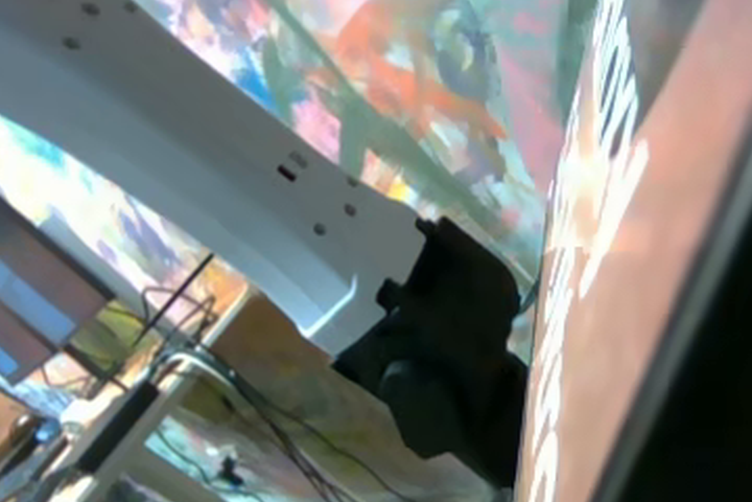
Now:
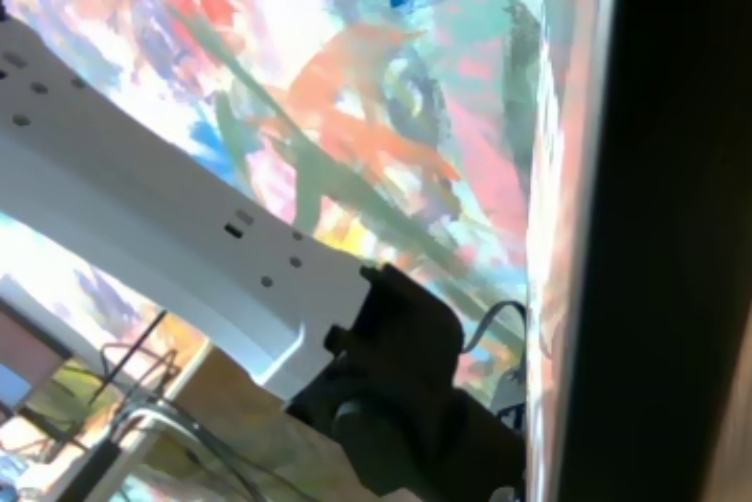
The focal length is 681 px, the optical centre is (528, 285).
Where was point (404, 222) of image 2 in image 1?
[447, 180]
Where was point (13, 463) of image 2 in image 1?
[58, 397]
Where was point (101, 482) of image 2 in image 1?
[139, 421]
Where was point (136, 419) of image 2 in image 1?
[174, 363]
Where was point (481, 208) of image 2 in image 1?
[526, 169]
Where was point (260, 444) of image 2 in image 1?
[293, 395]
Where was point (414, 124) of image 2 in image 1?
[463, 79]
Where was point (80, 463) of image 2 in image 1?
[120, 402]
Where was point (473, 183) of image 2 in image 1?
[520, 142]
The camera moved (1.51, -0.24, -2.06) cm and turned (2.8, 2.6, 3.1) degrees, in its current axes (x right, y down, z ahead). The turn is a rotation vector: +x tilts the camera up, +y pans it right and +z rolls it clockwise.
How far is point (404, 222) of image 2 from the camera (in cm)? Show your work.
In image 1: (447, 180)
Lens distortion: small
Without the rotation = (447, 180) rotated by (-2.8, -2.6, -3.1) degrees = (411, 219)
Disparity in x = 411 − 404 = 7 px, too small to triangulate
Depth ≈ 109.5 cm
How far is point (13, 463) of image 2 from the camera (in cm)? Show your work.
In image 1: (58, 397)
Lens distortion: small
Without the rotation = (58, 397) rotated by (-2.8, -2.6, -3.1) degrees = (14, 463)
Disparity in x = 14 − 13 = 1 px, too small to triangulate
Depth ≈ 230.3 cm
